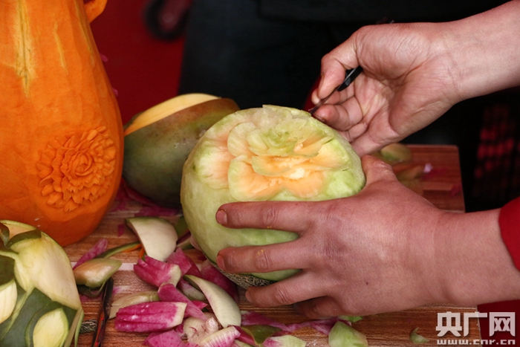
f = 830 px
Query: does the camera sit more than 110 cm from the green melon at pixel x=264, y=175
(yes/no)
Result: No
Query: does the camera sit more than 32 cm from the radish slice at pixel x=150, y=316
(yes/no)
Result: Yes
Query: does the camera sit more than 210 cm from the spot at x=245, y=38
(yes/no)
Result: No
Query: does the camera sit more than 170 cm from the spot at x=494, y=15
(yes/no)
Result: No
